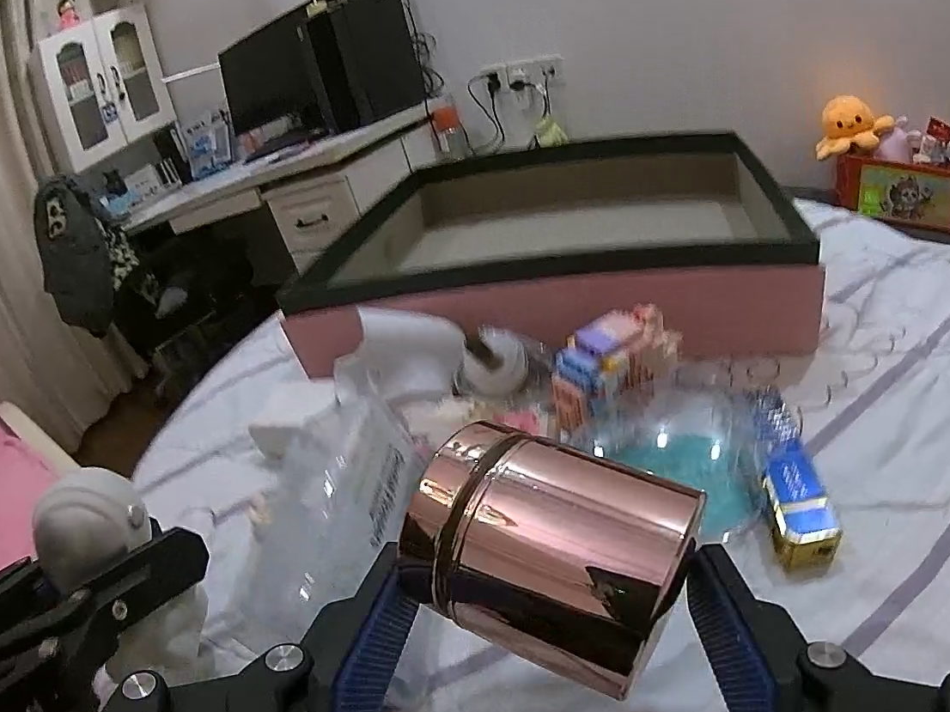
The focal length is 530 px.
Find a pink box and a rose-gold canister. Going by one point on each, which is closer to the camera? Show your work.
Pink box: pixel (561, 300), depth ≈ 23.9 cm
Rose-gold canister: pixel (551, 553), depth ≈ 8.9 cm
Compare the depths: 8.9 < 23.9
Answer: rose-gold canister
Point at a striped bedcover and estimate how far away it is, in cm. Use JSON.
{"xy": [946, 433], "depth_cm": 18.1}
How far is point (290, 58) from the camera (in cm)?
123.5
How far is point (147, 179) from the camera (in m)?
1.747
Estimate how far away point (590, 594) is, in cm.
8.6
